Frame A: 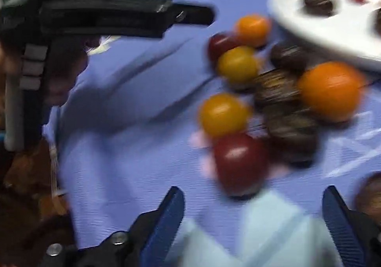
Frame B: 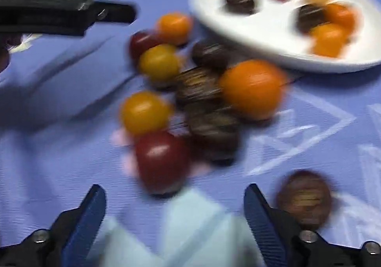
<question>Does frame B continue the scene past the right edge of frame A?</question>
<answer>yes</answer>
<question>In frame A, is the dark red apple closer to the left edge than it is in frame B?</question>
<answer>no</answer>
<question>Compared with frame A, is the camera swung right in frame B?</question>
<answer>yes</answer>
